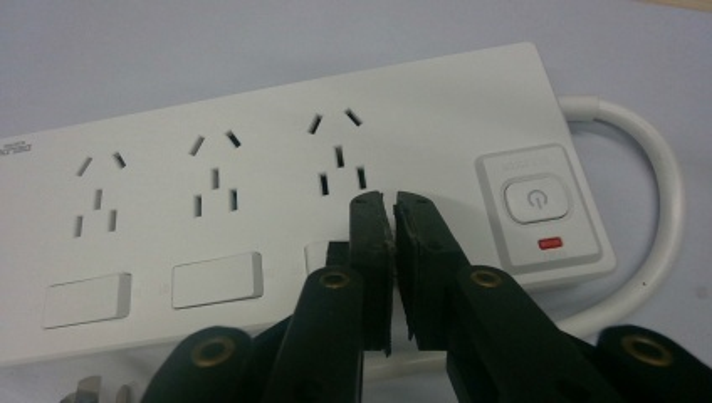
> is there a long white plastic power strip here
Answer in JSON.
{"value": true}
